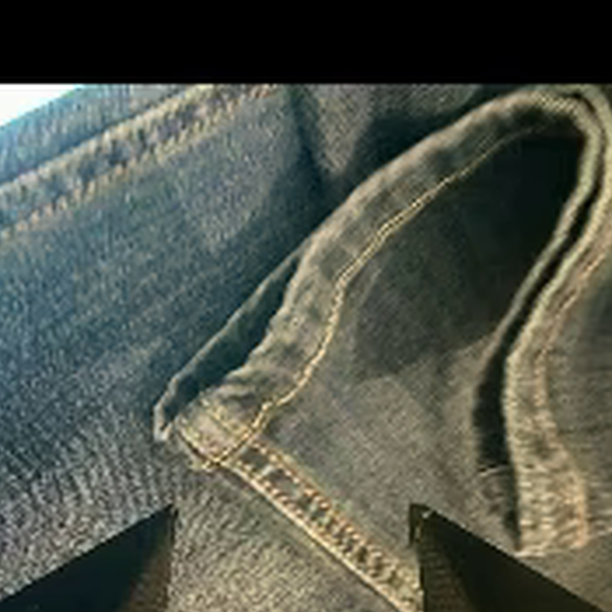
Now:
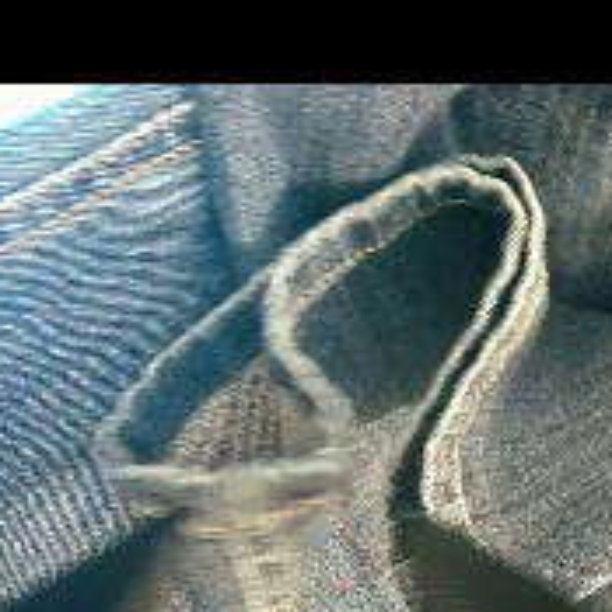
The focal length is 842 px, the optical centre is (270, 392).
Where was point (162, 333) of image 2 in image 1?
[263, 255]
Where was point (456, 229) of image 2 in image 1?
[536, 157]
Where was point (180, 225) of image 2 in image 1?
[274, 155]
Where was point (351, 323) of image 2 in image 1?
[436, 251]
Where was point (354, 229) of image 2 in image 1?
[437, 158]
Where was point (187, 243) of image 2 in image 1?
[281, 172]
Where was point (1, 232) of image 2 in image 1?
[119, 156]
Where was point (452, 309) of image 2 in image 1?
[535, 238]
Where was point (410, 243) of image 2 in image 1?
[491, 172]
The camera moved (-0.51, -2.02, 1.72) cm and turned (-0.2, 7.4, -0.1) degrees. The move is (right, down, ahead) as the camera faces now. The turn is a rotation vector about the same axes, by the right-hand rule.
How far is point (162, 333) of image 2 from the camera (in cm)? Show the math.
Match in image 1: (263, 255)
Lens distortion: small
With the camera's turn undone = (263, 255) rotated by (0.2, -7.4, 0.1) degrees = (154, 251)
Parallax in y = 251 − 333 = -82 px
Pixels from centre = 251 − 392 = -141 px
Depth = (focal length × move down − pixels from centre × move ahead) ÷ parallax = (842 × (-2.02) − (-141) × 1.72) ÷ (-82) = (-1700.84 − (-242.52)) ÷ (-82) = -1458.32 ÷ (-82) = 17.8 cm
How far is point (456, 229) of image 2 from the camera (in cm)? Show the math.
Match in image 1: (536, 157)
Lens distortion: small
With the camera's turn undone = (536, 157) rotated by (0.2, -7.4, 0.1) degrees = (421, 162)
Parallax in y = 162 − 229 = -67 px
Pixels from centre = 162 − 392 = -230 px
Depth = (focal length × move down − pixels from centre × move ahead) ÷ parallax = (842 × (-2.02) − (-230) × 1.72) ÷ (-67) = (-1700.84 − (-395.6)) ÷ (-67) = -1305.24 ÷ (-67) = 19.5 cm
